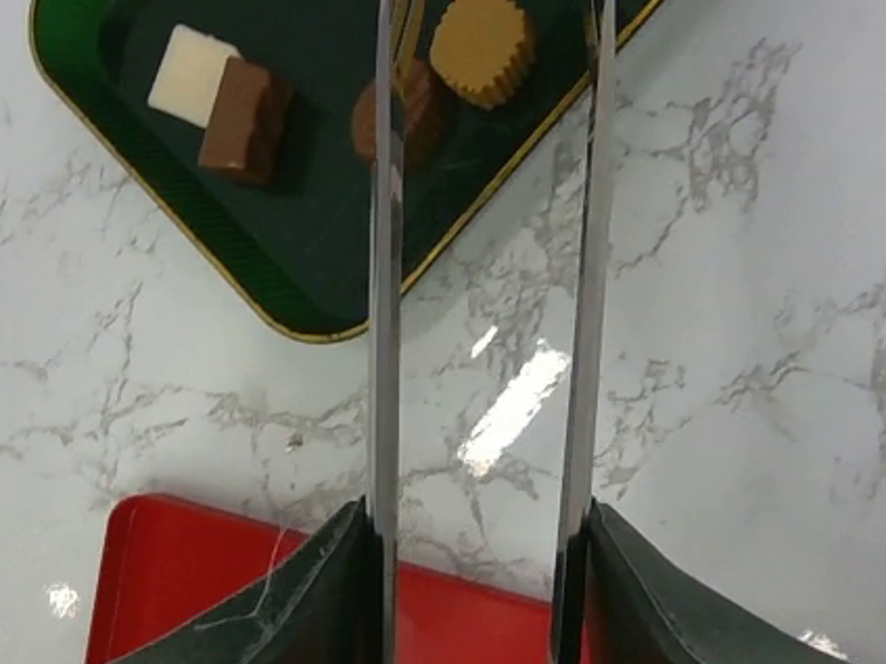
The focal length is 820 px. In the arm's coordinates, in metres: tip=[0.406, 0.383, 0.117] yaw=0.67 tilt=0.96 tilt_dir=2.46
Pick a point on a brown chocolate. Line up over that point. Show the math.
Brown chocolate: pixel (243, 136)
Spot straight below the gripper: (573, 502)
Offset right in the image ~ -0.099 m
Offset up in the image ~ 0.114 m
Image right, in the arm's axes = (cos(yaw), sin(yaw)) = (cos(0.67), sin(0.67)) = (0.784, 0.621)
Image up, in the arm's axes = (-sin(yaw), cos(yaw)) = (-0.621, 0.784)
Move = offset right * image right + offset up * image up = -0.099 * (0.784, 0.621) + 0.114 * (-0.621, 0.784) = (-0.148, 0.028) m
New position = tip + move = (0.406, 0.383) + (-0.148, 0.028) = (0.258, 0.411) m
Length of the move = sqrt((-0.148)**2 + 0.028**2) = 0.151 m
Lined up already (within 0.02 m)? 0.151 >= 0.02, so no
